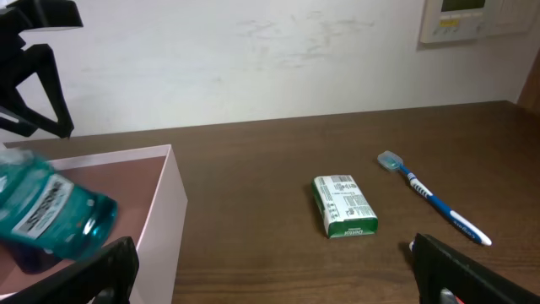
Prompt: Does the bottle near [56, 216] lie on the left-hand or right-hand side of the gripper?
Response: left

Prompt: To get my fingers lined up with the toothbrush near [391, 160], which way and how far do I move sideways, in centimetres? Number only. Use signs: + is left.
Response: -18.8

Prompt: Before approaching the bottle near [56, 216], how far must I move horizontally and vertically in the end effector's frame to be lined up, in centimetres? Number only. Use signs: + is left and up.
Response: [21.3, -10.2]

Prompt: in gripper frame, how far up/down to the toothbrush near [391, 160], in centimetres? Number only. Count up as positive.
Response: -11.8

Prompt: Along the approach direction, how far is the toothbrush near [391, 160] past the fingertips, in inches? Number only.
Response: 12.1

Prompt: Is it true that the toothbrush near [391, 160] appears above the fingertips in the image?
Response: yes

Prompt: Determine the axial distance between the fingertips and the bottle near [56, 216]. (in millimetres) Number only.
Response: 147

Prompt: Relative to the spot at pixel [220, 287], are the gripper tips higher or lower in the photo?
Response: higher

